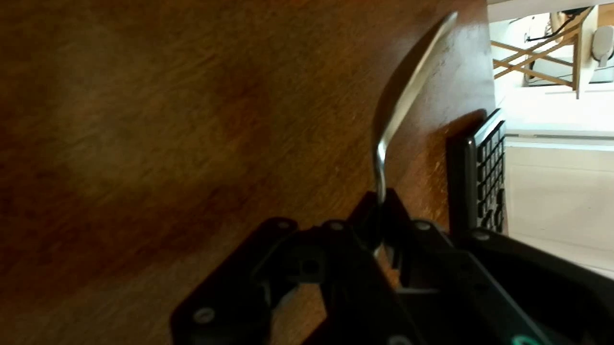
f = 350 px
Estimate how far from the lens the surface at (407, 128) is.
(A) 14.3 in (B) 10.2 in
B
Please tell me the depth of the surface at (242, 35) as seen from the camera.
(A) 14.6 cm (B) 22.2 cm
A
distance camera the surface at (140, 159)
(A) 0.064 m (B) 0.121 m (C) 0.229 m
B
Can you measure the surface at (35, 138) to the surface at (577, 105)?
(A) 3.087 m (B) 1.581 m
A
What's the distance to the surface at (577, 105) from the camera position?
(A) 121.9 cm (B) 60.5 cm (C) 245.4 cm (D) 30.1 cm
C
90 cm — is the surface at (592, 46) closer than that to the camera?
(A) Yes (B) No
B
